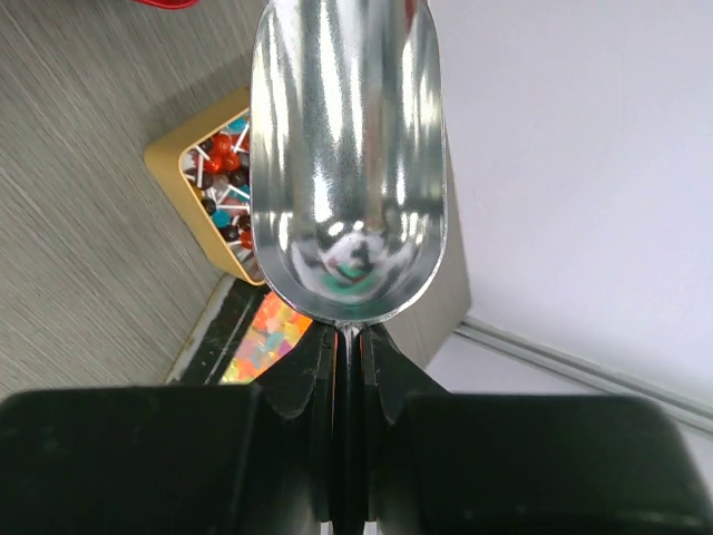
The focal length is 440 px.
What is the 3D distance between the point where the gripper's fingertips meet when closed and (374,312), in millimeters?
30

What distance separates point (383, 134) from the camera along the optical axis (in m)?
0.121

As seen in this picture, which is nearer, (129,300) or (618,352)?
(129,300)

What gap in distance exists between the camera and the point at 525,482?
3.0cm

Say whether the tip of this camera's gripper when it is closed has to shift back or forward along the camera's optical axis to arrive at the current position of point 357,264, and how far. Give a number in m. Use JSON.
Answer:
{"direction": "back", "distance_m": 0.025}

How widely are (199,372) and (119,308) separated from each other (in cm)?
7.4

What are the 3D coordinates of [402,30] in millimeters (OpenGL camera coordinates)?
(12, 64, -118)

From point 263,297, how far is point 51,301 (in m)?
0.133

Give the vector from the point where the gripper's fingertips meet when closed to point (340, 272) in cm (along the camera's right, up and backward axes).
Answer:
(-0.2, 1.6, 2.5)

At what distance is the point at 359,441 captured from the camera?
94mm

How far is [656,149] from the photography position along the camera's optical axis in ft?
1.358

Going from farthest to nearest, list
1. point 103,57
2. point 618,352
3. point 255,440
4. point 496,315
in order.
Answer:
point 496,315 → point 618,352 → point 103,57 → point 255,440

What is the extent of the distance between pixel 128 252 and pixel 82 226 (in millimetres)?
34

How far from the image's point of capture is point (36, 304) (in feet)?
0.862

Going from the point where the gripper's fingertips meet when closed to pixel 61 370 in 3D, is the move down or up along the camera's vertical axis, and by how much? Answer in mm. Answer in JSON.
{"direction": "down", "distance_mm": 50}

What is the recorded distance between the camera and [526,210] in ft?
1.814

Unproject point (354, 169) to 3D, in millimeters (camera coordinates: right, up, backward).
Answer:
(-1, 27, -122)

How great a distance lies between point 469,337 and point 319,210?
2.218 feet

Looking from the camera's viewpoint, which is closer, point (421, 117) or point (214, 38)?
point (421, 117)

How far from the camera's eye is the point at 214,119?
11.11 inches

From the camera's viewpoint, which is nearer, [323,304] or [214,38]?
[323,304]

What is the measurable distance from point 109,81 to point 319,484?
0.278 m

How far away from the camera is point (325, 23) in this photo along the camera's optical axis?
0.375 feet

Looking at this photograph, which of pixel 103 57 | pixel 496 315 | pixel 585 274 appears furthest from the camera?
pixel 496 315

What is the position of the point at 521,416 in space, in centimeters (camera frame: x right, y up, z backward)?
(1.3, -1.1, -3.3)

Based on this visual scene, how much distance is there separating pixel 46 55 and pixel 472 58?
0.392 m

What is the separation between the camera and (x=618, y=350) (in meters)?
0.605
